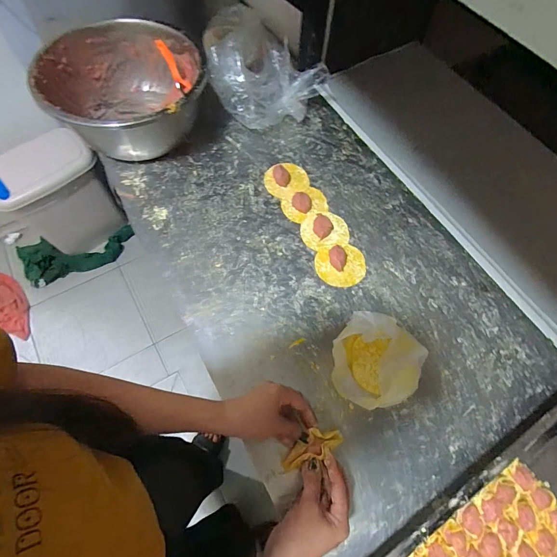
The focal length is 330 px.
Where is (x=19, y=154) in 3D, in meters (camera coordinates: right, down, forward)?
(-0.891, -0.427, 1.150)

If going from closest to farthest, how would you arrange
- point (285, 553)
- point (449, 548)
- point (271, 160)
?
point (285, 553) < point (449, 548) < point (271, 160)

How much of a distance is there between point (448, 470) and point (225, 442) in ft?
2.87

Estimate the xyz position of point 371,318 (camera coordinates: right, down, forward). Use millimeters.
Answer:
(126, 54, 451)

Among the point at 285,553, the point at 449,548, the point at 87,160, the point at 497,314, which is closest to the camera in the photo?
the point at 285,553

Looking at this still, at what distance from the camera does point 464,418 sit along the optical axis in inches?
18.60

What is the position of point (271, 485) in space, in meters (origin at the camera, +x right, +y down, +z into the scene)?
(-0.009, 0.278, 0.449)

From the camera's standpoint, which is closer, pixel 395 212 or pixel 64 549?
pixel 64 549

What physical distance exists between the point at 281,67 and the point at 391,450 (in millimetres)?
716

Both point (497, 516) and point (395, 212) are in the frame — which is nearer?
point (497, 516)

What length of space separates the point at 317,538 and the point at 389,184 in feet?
1.86

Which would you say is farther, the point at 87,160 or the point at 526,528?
the point at 87,160

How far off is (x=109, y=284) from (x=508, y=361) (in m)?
1.40

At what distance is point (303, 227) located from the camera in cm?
59.8

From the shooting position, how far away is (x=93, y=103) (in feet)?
2.28

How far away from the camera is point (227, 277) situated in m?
0.55

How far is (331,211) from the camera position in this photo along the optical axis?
2.022ft

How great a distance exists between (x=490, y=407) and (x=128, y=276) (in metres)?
1.33

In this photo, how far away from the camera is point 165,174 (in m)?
0.64

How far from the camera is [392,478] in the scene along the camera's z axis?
1.436 feet

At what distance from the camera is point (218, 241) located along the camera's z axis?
0.58 m

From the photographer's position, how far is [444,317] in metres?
0.54

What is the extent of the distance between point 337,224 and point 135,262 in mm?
1093
